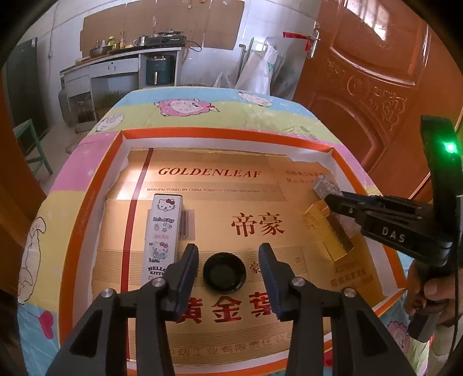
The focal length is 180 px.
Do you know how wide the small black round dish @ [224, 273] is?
About 29 millimeters
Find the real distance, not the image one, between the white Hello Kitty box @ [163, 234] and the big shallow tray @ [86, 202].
About 73 millimeters
